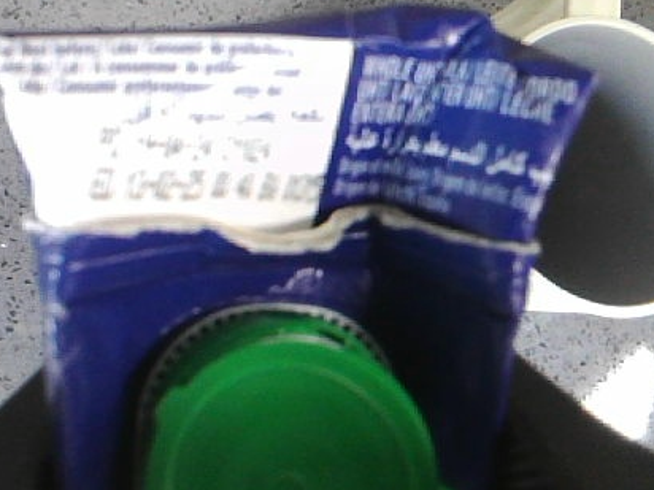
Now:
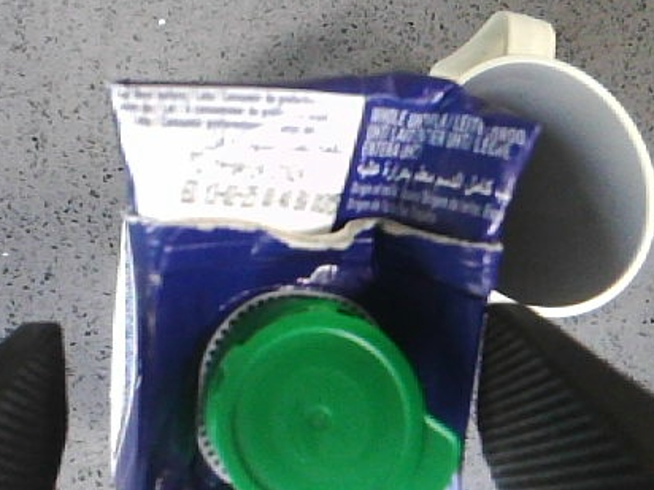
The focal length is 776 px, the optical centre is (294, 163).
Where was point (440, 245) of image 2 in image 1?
moved
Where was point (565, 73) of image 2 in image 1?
[637, 36]
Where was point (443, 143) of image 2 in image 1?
moved
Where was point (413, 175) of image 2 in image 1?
moved
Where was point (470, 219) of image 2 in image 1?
moved
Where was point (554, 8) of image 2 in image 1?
out of view
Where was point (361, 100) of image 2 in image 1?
moved
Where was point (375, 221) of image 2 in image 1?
moved
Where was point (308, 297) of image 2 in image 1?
moved
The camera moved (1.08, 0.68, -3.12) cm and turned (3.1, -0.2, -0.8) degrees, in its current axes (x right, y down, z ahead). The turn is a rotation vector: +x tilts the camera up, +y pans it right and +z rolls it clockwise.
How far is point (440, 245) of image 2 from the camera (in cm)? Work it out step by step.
Match in image 1: it moved, so can't triangulate
Depth by eye ≈ 12.0 cm
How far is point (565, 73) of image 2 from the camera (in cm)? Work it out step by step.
Match in image 1: (637, 36)
Lens distortion: small
With the camera's turn undone = (637, 36) rotated by (-3.1, 0.2, 0.8) degrees = (639, 83)
Parallax in x = 639 − 565 = 74 px
Pixels from centre = 639 − 294 = 345 px
Depth = (focal length × move right − pixels from centre × move ahead) / parallax = (776 × 1.08 − 345 × (-3.12)) / 74 = (838.08 − (-1076.4)) / 74 = 1914.48 / 74 = 25.9 cm
